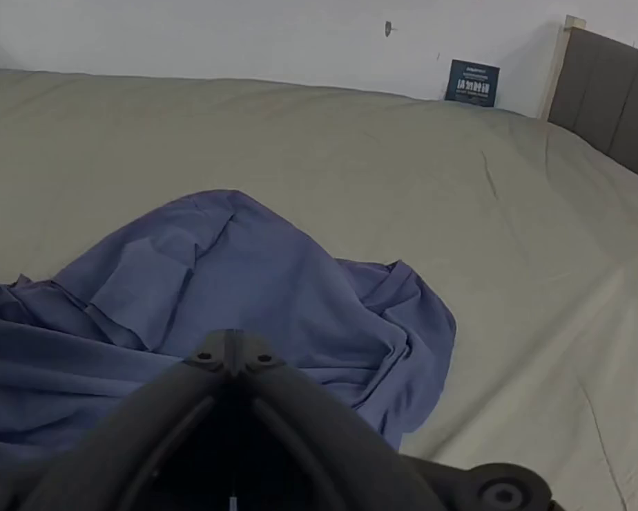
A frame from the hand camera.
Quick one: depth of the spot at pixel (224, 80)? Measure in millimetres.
927 millimetres.

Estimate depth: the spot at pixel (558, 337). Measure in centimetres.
41.0 centimetres from the camera.

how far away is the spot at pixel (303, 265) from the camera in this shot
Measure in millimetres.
Somewhere near 413 millimetres.

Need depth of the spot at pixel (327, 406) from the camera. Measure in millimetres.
The camera is 80 millimetres from the spot at pixel (327, 406).

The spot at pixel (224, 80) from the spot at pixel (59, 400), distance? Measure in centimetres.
~89.5 centimetres

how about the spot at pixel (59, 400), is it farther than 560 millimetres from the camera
No.

